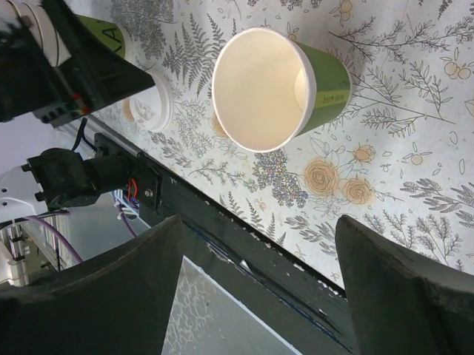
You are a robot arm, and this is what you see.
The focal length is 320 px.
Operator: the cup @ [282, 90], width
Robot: roughly 4.0 in
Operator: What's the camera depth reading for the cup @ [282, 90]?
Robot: roughly 12.1 in
